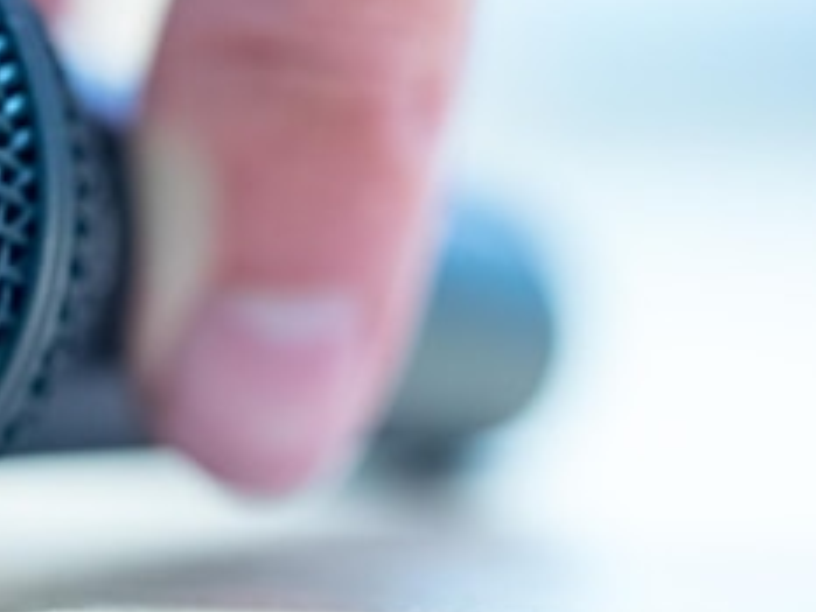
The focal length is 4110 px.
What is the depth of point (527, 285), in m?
0.418
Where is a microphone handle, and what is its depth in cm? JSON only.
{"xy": [436, 375], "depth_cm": 41.2}
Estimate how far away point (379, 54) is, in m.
0.350
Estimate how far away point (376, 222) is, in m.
0.354
